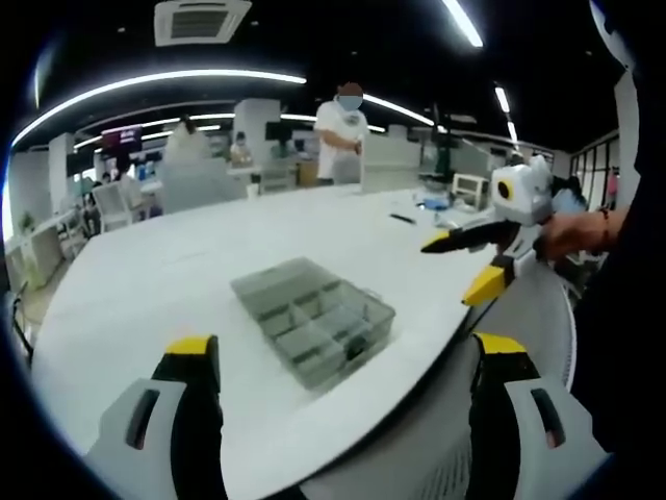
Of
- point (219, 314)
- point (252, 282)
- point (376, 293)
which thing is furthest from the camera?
point (376, 293)

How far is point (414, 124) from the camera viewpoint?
182.21 inches

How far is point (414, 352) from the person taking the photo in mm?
283

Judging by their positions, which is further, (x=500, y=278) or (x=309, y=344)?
(x=309, y=344)

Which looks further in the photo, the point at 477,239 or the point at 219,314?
the point at 219,314

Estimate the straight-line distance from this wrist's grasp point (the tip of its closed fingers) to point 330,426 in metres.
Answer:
0.160

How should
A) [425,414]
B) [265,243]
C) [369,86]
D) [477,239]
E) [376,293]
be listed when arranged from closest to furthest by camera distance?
[425,414]
[477,239]
[376,293]
[265,243]
[369,86]

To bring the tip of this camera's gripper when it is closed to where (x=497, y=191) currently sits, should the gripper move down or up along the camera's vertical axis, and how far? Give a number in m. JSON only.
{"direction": "up", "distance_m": 0.115}

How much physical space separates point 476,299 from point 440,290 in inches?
10.71

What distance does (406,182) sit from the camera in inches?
60.73

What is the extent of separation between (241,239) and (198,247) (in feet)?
0.466

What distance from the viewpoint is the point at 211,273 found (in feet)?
1.455

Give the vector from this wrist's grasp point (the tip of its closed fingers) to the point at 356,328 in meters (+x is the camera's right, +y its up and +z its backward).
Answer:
(0.024, -0.083, -0.205)

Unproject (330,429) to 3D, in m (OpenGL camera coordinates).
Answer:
(-0.013, -0.201, -0.176)

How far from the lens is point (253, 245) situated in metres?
0.590

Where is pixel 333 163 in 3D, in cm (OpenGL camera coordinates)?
(-6.7, 59.6, -157.6)

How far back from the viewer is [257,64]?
2.706 m

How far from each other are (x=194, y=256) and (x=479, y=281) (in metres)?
0.623

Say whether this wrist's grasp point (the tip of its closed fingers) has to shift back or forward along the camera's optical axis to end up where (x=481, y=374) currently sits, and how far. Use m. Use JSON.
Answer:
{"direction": "back", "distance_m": 0.060}

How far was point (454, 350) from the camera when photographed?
11.24 inches

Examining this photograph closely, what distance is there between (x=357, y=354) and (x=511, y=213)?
267mm

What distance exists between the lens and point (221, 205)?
100.5cm

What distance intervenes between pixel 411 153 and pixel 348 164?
48.6cm

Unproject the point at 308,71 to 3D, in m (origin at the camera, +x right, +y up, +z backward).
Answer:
(-0.658, 3.327, -3.311)

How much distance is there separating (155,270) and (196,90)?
4.988 metres

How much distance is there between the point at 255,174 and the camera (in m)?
2.880

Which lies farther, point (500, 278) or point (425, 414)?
point (425, 414)
